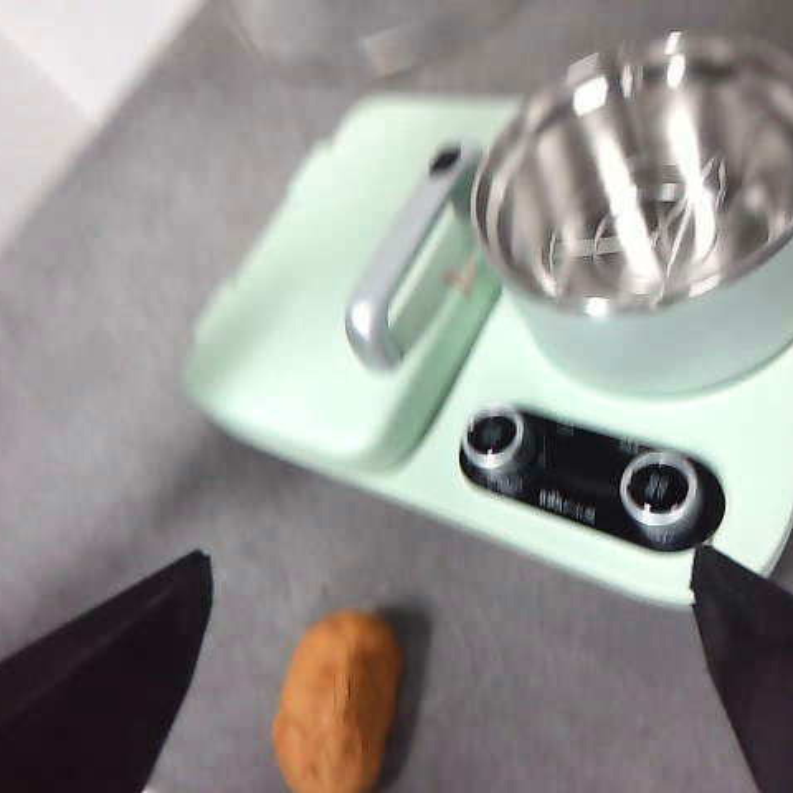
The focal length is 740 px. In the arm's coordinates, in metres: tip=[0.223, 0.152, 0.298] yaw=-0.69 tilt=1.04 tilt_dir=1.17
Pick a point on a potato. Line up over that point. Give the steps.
Potato: pixel (332, 722)
Where the gripper would land: (716, 784)
Gap right in the picture ≈ -0.166 m
Gap up in the picture ≈ 0.027 m
Picture right, in the arm's axes = (cos(yaw), sin(yaw)) = (cos(-0.69), sin(-0.69)) = (0.771, -0.637)
Picture up, in the arm's axes = (-sin(yaw), cos(yaw)) = (0.637, 0.771)
Move = gap right · picture right + gap up · picture up = -0.166 · (0.771, -0.637) + 0.027 · (0.637, 0.771) = (-0.111, 0.127) m
New position = tip + move = (0.223, 0.152) + (-0.111, 0.127) = (0.112, 0.279) m
Distance to move = √((-0.111)² + 0.127²) = 0.169 m
Lined up to begin with (within 0.02 m)? 0.169 ≥ 0.02, so no
